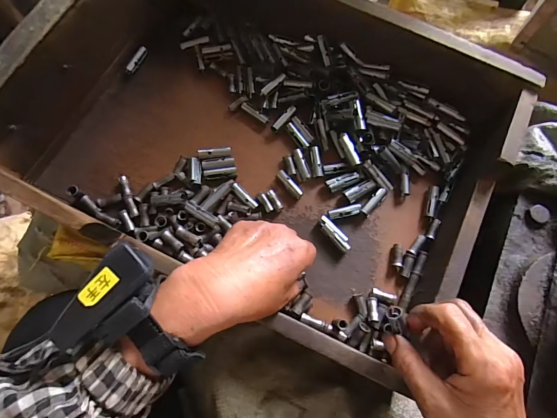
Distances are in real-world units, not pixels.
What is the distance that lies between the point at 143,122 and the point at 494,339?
41.0 centimetres

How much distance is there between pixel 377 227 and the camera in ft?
1.231

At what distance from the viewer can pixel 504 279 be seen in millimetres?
328

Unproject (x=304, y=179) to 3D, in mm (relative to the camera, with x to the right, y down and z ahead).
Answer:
(29, -33, 383)

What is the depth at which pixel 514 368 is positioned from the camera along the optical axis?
21.8 cm

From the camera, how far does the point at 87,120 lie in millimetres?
396

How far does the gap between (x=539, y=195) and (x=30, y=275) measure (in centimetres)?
56.9

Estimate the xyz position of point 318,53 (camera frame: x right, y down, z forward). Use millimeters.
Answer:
(46, -180, 391)

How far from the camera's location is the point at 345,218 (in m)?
0.375

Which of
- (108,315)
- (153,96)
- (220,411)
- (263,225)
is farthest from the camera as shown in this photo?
(153,96)

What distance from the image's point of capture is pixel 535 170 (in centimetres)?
34.5

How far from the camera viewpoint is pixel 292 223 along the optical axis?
37.3cm

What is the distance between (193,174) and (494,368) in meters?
0.310

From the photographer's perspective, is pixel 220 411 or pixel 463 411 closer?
pixel 463 411

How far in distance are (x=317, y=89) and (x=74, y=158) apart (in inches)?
11.42

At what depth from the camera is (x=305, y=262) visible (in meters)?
0.281

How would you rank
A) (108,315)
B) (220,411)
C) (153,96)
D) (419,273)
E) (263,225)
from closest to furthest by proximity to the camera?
(108,315) < (263,225) < (220,411) < (419,273) < (153,96)

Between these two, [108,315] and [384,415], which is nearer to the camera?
[108,315]

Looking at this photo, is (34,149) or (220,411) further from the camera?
(34,149)

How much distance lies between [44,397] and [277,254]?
174 millimetres

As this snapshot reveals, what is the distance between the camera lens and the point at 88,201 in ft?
1.195

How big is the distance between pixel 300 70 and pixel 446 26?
10.15 inches

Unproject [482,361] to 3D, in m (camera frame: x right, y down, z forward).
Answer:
(0.132, 0.098, 0.216)
